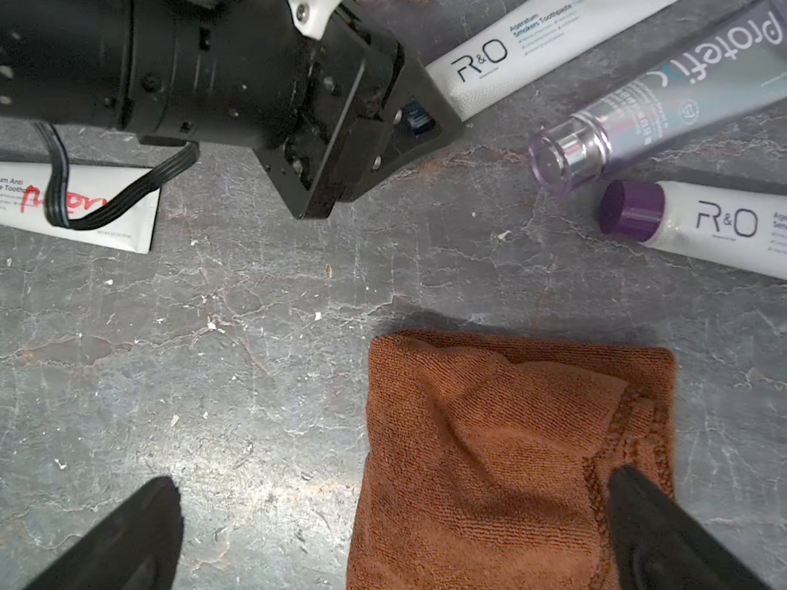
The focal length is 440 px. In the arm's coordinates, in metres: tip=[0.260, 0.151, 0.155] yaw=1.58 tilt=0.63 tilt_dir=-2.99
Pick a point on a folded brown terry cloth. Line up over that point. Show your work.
Folded brown terry cloth: at (504, 460)
Going straight down, the gripper lands at: (416, 428)
Gap right in the picture ≈ 0.042 m
Gap up in the picture ≈ -0.015 m
Picture right, in the arm's axes = (cos(yaw), sin(yaw)) = (cos(1.58), sin(1.58)) = (-0.009, 1.000)
Picture up, in the arm's axes = (-sin(yaw), cos(yaw)) = (-1.000, -0.009)
Move = gap right × picture right + gap up × picture up = 0.042 × (-0.009, 1.000) + (-0.015) × (-1.000, -0.009) = (0.015, 0.042) m
Goal = tip + move = (0.260, 0.151) + (0.015, 0.042) = (0.275, 0.193) m
Length of the move = √(0.015² + 0.042²) = 0.045 m
Already lined up (within 0.02 m)? 0.045 ≥ 0.02, so no
